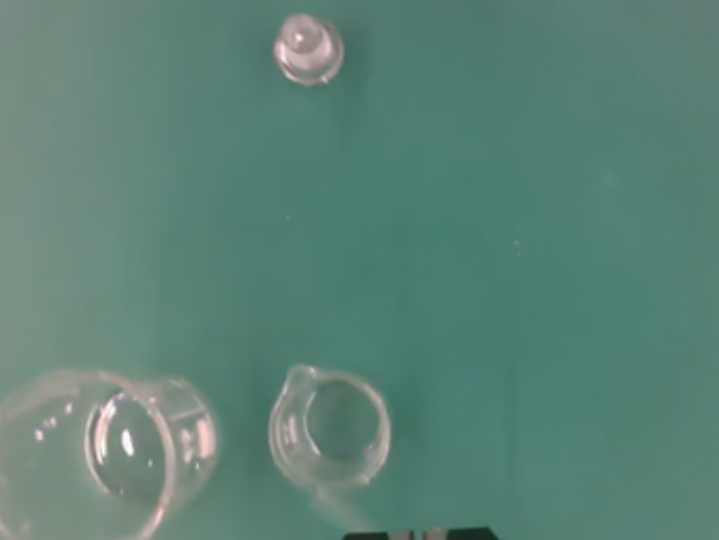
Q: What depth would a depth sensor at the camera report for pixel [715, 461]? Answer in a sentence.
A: Relative to the camera, pixel [715, 461] sits at a depth of 20.0 inches.
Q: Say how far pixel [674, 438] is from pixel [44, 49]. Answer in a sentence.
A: Between pixel [674, 438] and pixel [44, 49], the distance is 16.4 inches.
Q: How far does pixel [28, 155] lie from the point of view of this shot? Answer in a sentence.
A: The estimated depth of pixel [28, 155] from the camera is 21.8 inches.
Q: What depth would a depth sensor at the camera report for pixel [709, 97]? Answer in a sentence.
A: From the viewpoint of this photo, pixel [709, 97] is 20.6 inches away.
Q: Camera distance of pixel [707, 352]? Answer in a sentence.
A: The distance between the lens and pixel [707, 352] is 20.2 inches.
